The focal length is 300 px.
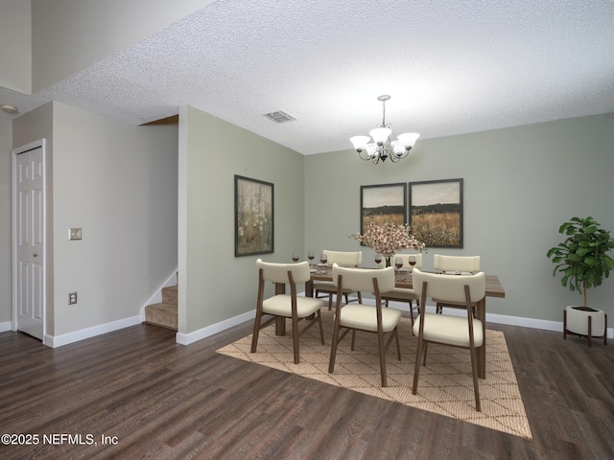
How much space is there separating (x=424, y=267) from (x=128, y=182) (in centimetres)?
435

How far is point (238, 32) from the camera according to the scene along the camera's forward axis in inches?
83.7

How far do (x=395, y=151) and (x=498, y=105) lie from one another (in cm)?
125

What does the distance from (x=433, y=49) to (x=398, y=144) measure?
1078 millimetres

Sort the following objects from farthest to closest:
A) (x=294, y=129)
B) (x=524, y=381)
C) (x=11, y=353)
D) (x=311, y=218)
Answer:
(x=311, y=218)
(x=294, y=129)
(x=11, y=353)
(x=524, y=381)

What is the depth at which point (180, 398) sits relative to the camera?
2.23 metres

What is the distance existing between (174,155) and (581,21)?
4608mm

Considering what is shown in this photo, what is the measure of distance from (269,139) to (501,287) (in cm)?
364

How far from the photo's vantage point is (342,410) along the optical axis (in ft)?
6.86

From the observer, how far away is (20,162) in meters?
3.59

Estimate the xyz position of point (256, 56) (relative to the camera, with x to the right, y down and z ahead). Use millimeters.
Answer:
(-407, -1408, 2420)

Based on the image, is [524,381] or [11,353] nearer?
[524,381]

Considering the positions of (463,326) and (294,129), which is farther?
(294,129)

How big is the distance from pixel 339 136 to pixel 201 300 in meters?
2.98

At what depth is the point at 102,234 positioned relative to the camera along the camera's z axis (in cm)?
361

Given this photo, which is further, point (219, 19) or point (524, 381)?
point (524, 381)

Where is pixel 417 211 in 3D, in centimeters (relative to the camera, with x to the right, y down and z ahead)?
(169, -29, 457)

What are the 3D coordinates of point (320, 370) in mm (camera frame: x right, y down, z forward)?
(125, 1262, 2688)

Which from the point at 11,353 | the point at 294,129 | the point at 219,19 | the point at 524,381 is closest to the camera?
the point at 219,19

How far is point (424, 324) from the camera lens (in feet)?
7.88

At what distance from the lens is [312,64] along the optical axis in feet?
8.32

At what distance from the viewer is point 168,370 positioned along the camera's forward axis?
267 cm

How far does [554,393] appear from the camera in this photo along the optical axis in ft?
7.48
